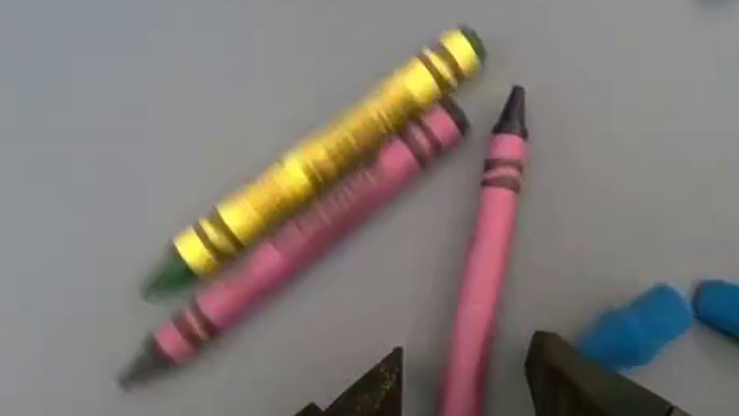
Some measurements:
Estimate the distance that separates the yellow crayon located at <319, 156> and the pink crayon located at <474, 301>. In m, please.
About 0.043 meters.
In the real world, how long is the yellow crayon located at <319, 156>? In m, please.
About 0.088 meters.
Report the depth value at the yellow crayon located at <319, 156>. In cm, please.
About 10.7 centimeters.
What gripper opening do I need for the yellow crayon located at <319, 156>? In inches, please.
About 0.4 inches.
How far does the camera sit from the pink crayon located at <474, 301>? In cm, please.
About 10.2 centimeters.
